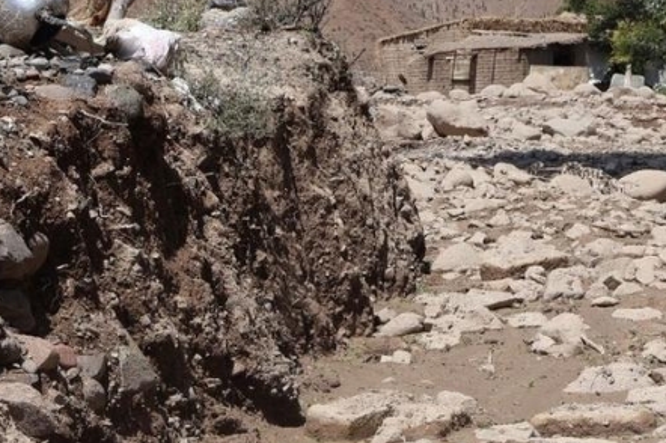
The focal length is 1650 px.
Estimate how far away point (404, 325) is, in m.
8.531
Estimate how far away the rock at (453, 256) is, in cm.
990.6
